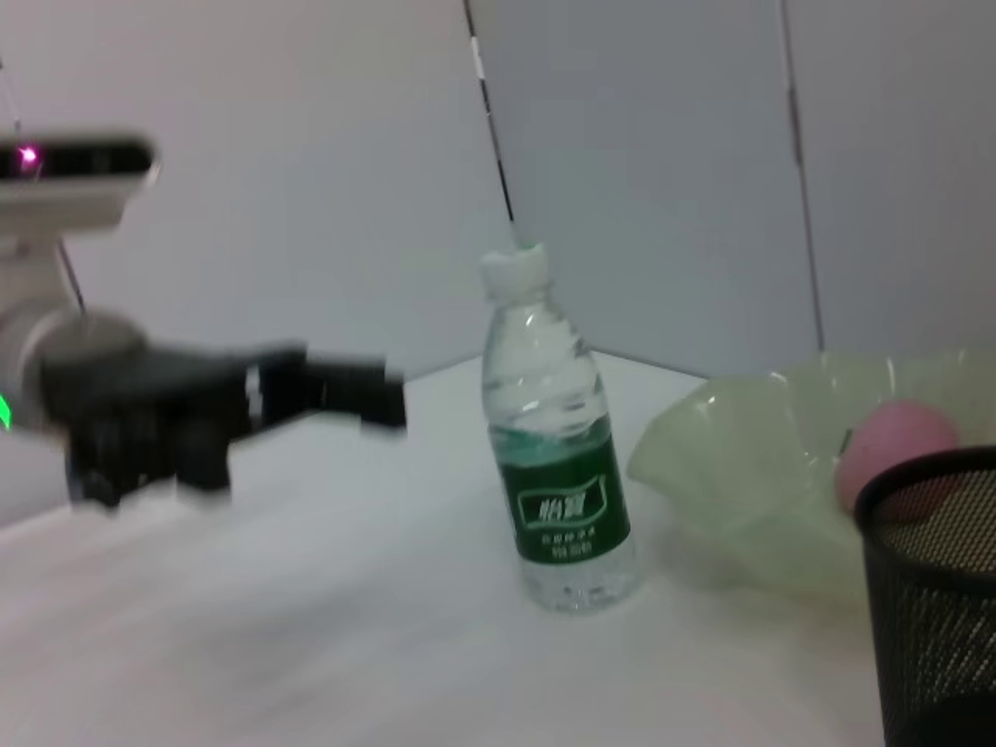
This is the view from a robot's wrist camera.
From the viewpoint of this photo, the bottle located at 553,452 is 43.3cm away.
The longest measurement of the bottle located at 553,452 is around 18.1cm.
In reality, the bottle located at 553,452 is 5.7cm wide.
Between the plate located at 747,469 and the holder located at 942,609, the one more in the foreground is the holder.
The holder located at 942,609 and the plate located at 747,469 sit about 28.1cm from each other.
